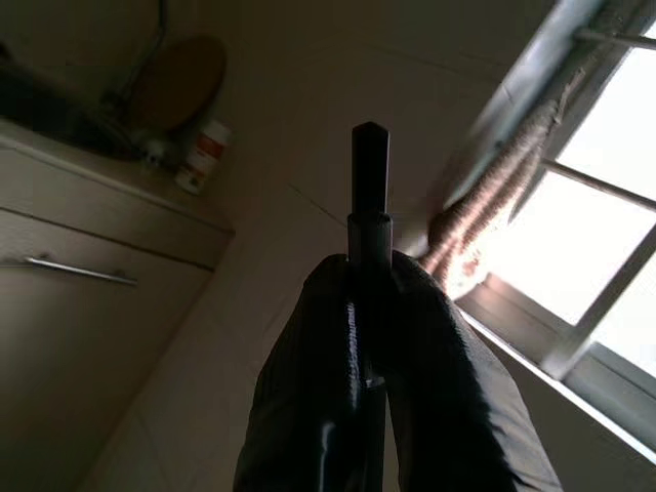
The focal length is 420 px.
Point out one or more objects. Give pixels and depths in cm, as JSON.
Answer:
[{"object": "thin black stick", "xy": [369, 169], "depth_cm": 8.3}]

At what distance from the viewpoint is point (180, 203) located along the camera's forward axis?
27.96 inches

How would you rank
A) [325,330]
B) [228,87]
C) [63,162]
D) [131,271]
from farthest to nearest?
1. [228,87]
2. [131,271]
3. [63,162]
4. [325,330]

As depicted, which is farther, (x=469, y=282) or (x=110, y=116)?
(x=110, y=116)

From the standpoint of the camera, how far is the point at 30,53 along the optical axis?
84.9 cm

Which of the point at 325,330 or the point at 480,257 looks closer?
the point at 325,330

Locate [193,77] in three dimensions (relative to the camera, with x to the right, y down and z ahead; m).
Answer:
(-0.290, -0.350, 0.883)

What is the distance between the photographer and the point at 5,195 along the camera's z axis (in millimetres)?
500

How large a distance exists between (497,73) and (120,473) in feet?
3.142

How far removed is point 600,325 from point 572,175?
0.651ft

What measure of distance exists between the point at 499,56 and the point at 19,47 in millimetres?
913

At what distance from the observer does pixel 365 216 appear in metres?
0.082

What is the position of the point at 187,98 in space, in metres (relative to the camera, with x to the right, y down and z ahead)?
(-0.298, -0.298, 0.868)

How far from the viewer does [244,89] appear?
0.828 metres

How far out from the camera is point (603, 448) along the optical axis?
13.76 inches

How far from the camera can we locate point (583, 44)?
1.725 ft

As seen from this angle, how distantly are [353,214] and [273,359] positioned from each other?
3.2 cm

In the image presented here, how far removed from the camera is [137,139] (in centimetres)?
80.2
